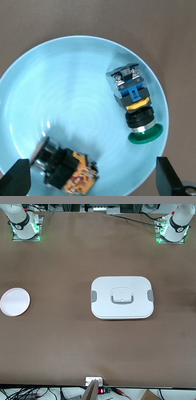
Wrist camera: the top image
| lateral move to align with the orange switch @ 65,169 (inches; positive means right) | -1.2 |
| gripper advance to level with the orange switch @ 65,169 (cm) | 4.6 |
